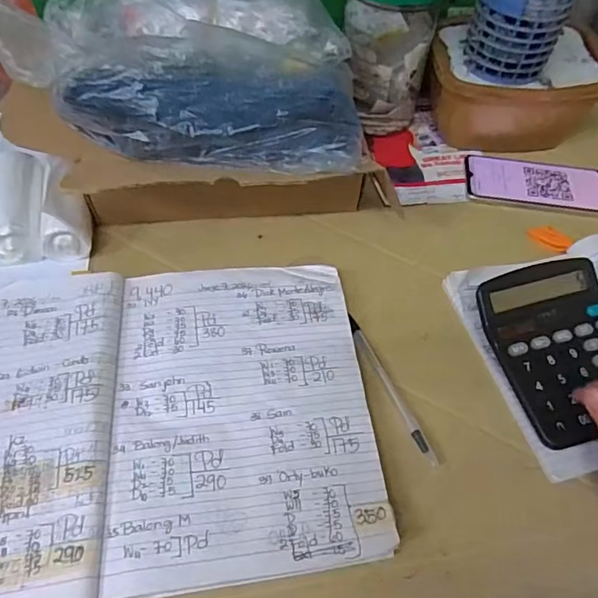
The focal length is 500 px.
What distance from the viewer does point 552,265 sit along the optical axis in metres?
0.430

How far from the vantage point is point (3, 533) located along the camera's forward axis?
12.40 inches

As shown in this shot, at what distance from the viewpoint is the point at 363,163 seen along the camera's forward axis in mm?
432

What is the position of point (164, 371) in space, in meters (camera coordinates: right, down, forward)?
(-0.103, 0.056, 0.387)

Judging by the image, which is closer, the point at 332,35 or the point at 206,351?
the point at 206,351

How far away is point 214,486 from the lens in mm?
335

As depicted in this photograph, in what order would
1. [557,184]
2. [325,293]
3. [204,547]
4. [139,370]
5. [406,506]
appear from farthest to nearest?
1. [557,184]
2. [325,293]
3. [139,370]
4. [406,506]
5. [204,547]

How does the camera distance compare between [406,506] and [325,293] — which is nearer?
[406,506]

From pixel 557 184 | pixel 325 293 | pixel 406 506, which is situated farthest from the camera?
pixel 557 184

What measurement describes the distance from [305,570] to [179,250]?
12.36 inches

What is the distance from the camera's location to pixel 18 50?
417 millimetres

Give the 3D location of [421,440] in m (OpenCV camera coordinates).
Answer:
(0.093, 0.107, 0.372)

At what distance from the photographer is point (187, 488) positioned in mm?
333

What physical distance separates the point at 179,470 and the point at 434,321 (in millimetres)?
248

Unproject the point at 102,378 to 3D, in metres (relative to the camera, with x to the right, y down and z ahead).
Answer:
(-0.145, 0.059, 0.376)

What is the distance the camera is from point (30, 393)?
369 mm

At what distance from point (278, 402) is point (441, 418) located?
128mm

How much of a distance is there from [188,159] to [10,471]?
0.904 ft

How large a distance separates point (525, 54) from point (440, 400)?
0.356m

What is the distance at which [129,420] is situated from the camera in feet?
1.191

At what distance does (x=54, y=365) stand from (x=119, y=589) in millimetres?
168

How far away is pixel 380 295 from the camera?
1.523 feet

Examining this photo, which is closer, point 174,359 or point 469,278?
point 174,359
